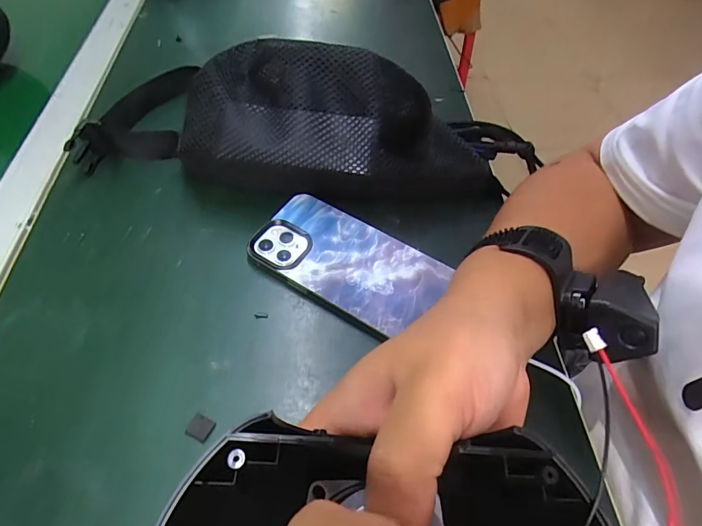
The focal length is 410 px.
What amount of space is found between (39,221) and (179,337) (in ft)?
0.531

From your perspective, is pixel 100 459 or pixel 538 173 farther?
pixel 538 173

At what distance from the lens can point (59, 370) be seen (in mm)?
262

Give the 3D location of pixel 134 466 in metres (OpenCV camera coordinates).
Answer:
(-0.124, 0.116, 0.235)

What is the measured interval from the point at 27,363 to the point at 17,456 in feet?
0.190

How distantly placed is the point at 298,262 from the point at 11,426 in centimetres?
19.9

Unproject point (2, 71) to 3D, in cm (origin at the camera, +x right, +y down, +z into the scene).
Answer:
(-38.9, -21.3, 45.9)

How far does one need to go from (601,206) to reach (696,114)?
70 mm

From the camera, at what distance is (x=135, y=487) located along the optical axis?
0.229 metres

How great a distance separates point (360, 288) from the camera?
30.5 centimetres

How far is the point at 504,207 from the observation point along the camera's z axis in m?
0.322

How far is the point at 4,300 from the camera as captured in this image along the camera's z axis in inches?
11.33

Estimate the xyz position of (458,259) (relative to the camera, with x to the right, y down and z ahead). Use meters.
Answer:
(0.115, -0.004, 0.439)

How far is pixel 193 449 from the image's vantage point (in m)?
0.242

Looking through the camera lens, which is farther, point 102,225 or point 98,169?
point 98,169

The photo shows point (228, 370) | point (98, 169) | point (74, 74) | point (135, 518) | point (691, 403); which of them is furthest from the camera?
point (74, 74)

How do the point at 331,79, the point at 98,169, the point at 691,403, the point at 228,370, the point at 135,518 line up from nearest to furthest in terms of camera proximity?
1. the point at 691,403
2. the point at 135,518
3. the point at 228,370
4. the point at 331,79
5. the point at 98,169

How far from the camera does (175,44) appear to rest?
480mm

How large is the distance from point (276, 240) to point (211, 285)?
0.060 meters

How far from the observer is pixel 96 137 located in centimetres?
36.7

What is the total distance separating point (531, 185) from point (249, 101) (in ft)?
0.755

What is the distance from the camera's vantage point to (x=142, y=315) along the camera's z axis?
28.9 centimetres
